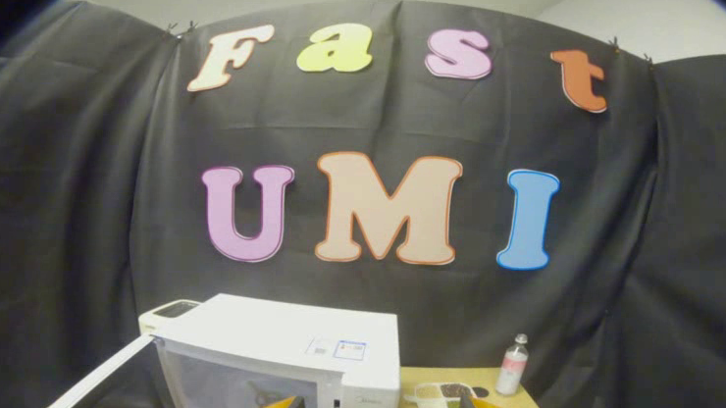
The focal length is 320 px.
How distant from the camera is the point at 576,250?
2.476 ft

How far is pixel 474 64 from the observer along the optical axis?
0.813 m

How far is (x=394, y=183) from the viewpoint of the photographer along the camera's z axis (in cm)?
81.5

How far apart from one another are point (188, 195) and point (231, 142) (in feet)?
0.691

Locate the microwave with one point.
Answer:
(287, 381)

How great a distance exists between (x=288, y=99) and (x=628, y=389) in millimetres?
1426

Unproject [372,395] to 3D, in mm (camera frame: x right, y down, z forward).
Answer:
(8, 282, 340)

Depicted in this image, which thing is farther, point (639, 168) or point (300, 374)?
point (639, 168)

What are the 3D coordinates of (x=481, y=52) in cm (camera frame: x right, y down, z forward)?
(33.3, -54.4, 81.3)

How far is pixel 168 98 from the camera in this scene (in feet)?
2.766

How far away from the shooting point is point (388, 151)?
820mm

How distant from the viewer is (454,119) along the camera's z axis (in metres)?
0.810

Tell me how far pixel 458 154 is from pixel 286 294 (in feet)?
2.087

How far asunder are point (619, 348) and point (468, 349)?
21.07 inches

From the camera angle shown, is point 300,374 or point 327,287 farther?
point 327,287

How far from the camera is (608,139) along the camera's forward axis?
2.501ft

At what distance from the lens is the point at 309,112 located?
2.762 ft

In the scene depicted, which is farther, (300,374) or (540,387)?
(540,387)
